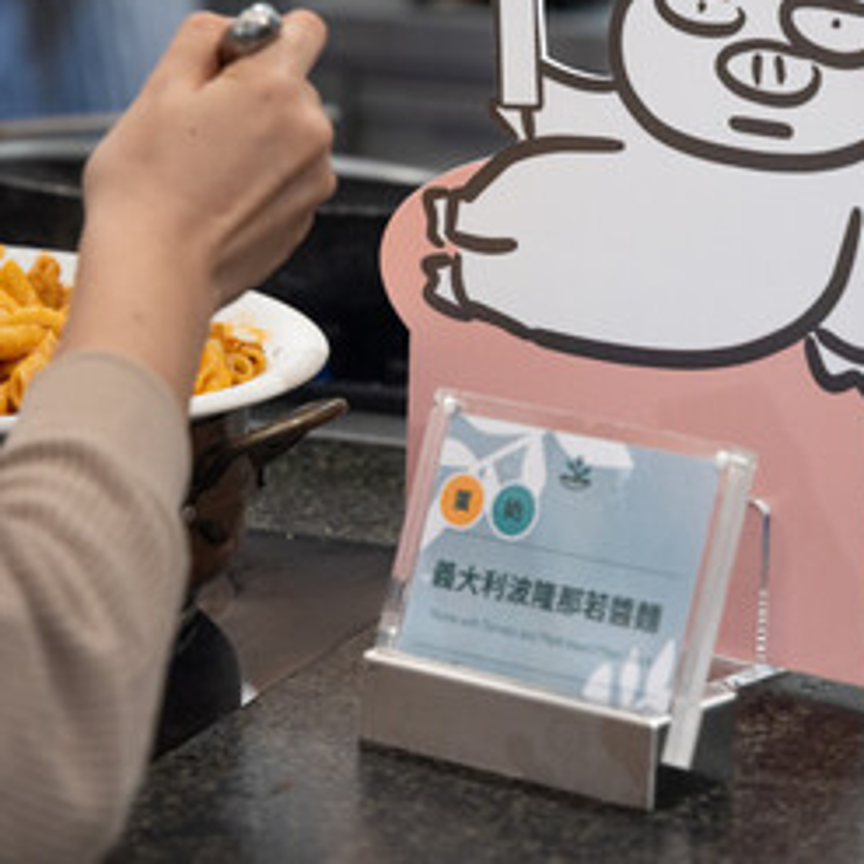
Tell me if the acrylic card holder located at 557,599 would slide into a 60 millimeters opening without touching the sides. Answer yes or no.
No.

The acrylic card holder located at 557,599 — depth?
About 59.4 inches from the camera.

